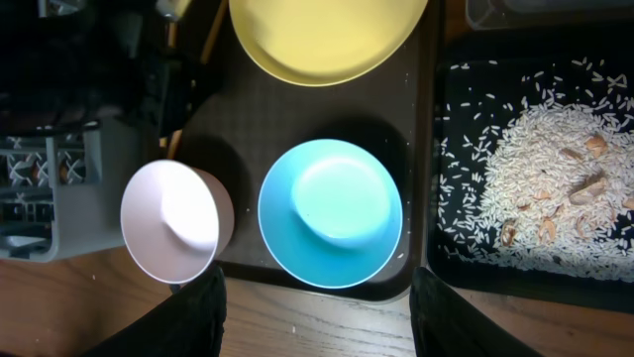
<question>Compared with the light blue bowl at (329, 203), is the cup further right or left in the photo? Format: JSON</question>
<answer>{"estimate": "left"}</answer>
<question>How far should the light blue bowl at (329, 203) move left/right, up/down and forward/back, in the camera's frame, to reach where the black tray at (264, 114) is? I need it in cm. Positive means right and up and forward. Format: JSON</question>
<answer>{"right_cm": -6, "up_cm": 9, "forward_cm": 2}</answer>
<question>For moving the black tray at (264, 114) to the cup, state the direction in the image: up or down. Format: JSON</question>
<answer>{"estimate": "down"}</answer>
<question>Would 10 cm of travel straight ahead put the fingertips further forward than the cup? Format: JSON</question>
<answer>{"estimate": false}</answer>
